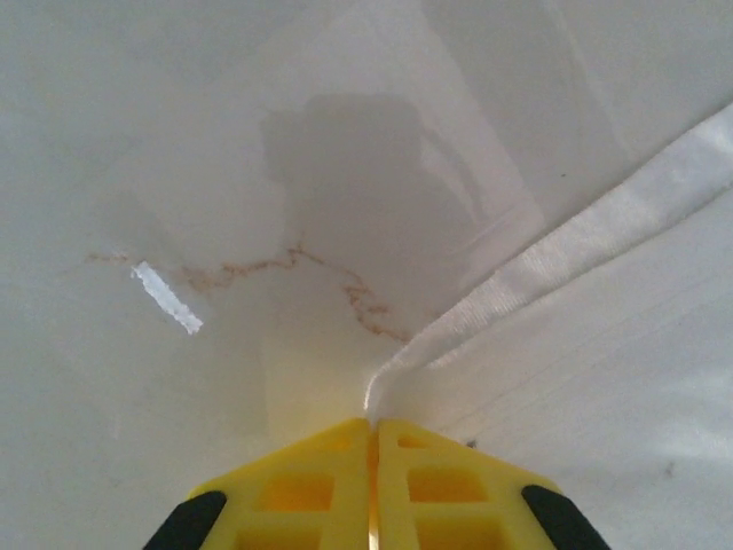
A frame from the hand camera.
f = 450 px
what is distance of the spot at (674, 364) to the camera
The depth is 0.10 m.

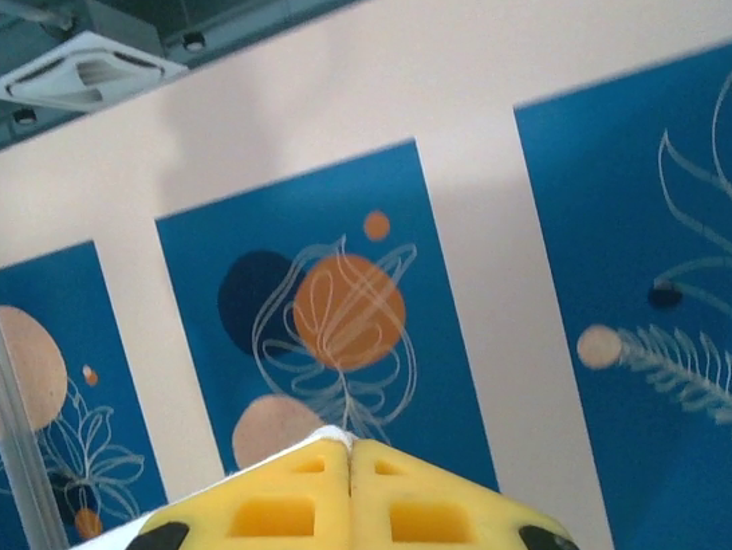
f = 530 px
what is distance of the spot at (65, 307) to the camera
The depth is 0.86 m.

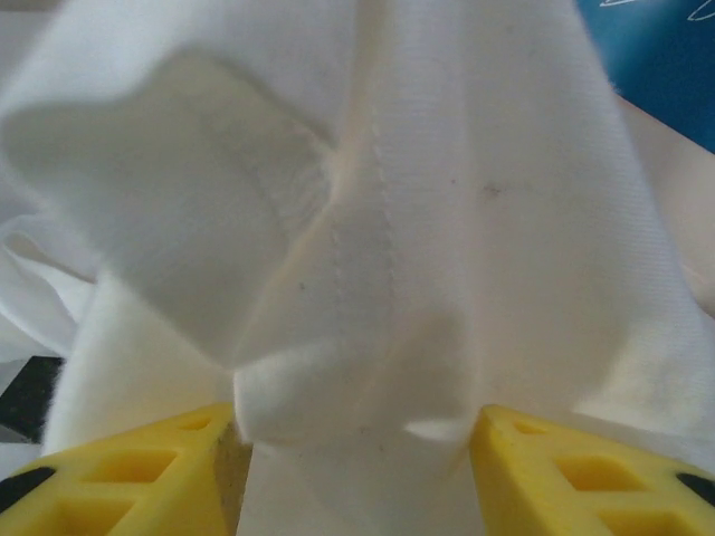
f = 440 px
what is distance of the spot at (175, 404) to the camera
The depth is 0.09 m.

